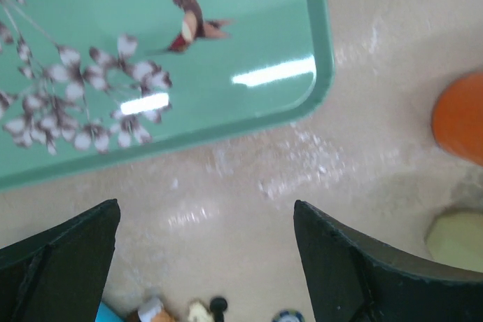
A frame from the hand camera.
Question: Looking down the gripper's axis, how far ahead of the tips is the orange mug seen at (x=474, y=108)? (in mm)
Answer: It's 111 millimeters.

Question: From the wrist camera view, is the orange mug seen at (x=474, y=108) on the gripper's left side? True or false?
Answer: False

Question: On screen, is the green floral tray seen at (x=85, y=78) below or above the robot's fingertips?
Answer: In the photo, the green floral tray seen at (x=85, y=78) is above the robot's fingertips.

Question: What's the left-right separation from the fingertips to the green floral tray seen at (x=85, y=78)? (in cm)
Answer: That's 12 centimeters left.

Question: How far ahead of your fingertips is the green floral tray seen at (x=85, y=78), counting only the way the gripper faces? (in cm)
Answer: 15 centimeters forward.

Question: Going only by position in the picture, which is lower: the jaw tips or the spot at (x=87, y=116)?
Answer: In the picture, the jaw tips appear lower than the spot at (x=87, y=116).

